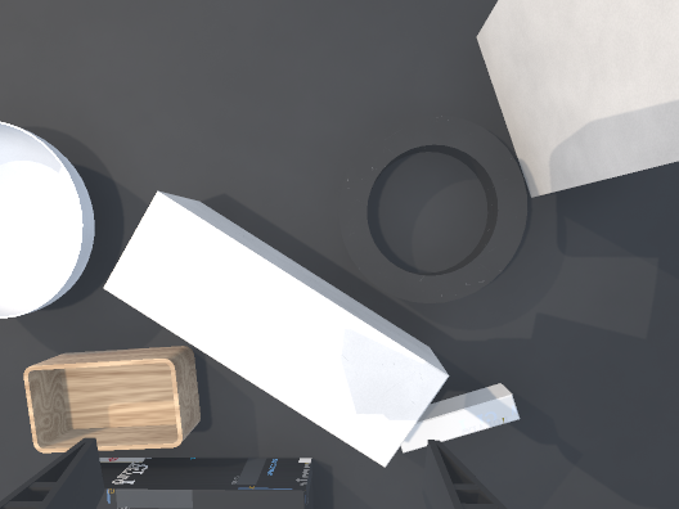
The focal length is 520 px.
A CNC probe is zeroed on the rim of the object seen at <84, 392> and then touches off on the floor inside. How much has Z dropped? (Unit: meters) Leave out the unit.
0.035
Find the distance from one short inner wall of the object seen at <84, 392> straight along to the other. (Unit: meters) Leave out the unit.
0.092
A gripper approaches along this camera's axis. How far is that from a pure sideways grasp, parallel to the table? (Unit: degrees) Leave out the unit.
88
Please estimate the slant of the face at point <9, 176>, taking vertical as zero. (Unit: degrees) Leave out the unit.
90
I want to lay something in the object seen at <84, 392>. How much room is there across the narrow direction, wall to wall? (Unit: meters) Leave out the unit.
0.051
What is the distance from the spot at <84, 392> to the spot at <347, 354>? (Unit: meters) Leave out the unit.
0.203
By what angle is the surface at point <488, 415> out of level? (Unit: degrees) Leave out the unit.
0
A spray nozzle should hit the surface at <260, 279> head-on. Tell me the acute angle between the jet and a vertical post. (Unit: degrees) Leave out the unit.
0
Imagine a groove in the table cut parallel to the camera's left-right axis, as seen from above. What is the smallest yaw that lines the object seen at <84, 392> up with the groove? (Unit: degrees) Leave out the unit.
4
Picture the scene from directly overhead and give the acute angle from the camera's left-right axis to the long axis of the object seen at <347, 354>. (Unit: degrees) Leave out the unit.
32
